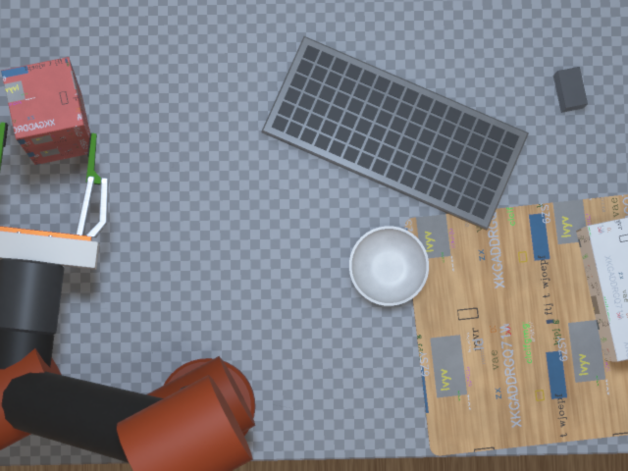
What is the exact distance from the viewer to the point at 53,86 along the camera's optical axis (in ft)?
4.40

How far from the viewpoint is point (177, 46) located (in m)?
1.61

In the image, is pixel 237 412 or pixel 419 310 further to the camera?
pixel 419 310

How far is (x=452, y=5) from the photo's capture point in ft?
5.29

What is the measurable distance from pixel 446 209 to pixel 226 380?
0.36 metres

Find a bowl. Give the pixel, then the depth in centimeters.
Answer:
(389,266), 157.7 centimeters

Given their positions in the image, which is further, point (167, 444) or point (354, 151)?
point (354, 151)

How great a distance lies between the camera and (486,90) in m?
1.60

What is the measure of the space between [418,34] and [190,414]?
0.66m

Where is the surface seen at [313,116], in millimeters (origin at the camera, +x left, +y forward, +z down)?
(1, 1579, -146)

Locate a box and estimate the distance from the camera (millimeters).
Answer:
[47, 110], 1338 millimeters

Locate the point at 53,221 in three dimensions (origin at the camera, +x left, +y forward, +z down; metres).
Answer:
(0.320, 1.587, -0.017)

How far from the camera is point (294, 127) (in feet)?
5.18

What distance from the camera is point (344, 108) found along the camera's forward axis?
5.192 ft

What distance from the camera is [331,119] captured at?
1.58 m

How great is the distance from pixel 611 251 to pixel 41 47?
0.74 meters

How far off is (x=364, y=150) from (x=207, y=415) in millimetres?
525

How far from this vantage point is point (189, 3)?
1611mm

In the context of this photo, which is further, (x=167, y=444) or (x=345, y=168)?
(x=345, y=168)
